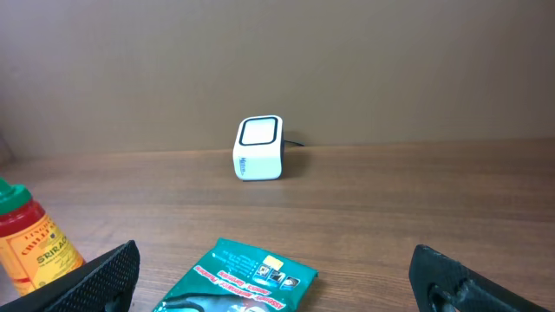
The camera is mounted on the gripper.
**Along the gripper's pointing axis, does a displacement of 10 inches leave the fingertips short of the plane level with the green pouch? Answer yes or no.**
no

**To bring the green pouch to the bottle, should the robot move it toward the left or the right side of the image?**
left

